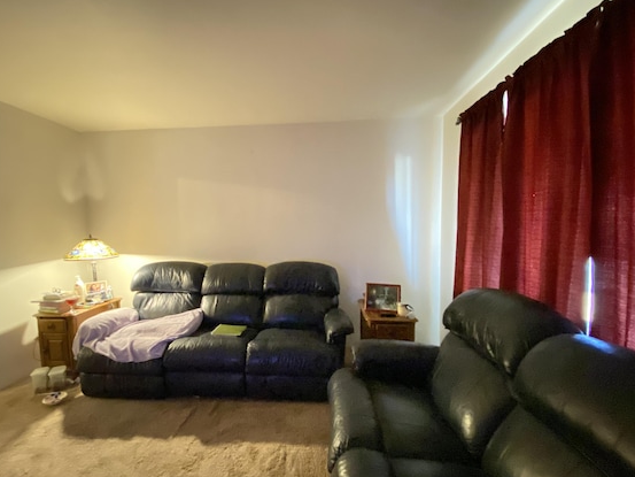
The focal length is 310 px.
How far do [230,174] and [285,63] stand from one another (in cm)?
162

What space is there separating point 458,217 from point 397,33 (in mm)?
1458

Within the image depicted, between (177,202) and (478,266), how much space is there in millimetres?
3088

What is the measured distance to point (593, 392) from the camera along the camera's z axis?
97cm

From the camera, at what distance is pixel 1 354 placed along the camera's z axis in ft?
8.42

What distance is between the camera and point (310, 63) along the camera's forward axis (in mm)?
2127

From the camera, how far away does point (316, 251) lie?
11.3ft

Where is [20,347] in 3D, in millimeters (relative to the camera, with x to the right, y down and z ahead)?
(-2770, 1017, 2737)

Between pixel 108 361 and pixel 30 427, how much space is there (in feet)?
1.93

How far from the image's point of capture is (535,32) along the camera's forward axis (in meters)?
1.81

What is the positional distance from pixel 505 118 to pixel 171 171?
3207mm

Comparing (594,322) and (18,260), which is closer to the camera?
(594,322)

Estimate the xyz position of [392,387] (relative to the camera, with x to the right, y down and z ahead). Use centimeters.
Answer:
(44, 89, 183)

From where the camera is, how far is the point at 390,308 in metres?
2.74

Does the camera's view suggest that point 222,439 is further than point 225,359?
No

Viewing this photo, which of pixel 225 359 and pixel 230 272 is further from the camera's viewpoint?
pixel 230 272

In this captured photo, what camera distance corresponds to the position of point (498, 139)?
6.88 ft

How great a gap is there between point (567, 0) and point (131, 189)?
393 centimetres

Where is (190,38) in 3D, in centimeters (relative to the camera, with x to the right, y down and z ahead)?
(-74, -115, 180)

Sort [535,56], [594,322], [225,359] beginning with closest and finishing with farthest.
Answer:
[594,322], [535,56], [225,359]

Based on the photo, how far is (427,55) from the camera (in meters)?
2.09

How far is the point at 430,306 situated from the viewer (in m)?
3.35

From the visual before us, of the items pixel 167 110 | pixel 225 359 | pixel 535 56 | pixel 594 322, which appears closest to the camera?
pixel 594 322
